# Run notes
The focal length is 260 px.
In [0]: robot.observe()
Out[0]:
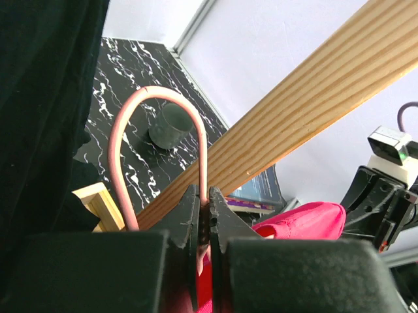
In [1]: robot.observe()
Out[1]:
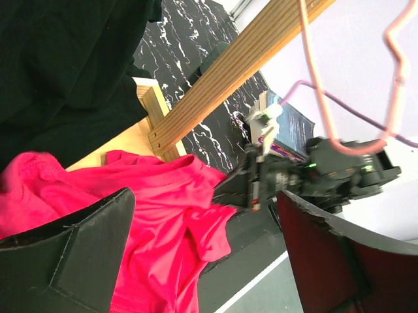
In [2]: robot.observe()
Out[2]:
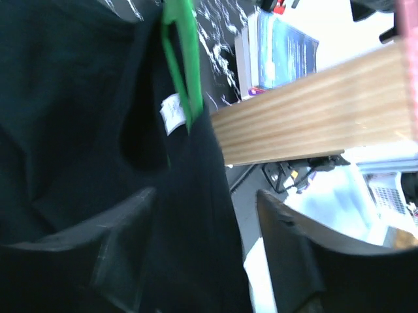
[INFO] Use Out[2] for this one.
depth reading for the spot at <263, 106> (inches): 6.3
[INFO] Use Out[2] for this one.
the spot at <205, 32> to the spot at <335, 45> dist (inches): 16.1
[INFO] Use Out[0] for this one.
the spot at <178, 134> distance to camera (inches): 24.2
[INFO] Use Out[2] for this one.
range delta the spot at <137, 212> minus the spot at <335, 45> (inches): -23.1
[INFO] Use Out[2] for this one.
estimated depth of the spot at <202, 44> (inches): 19.8
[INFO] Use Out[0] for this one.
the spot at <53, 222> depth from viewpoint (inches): 12.5
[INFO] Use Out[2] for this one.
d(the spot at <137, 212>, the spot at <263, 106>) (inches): 3.9
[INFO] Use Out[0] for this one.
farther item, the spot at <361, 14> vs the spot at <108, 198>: spot at <108, 198>
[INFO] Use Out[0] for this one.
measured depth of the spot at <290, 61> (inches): 31.3
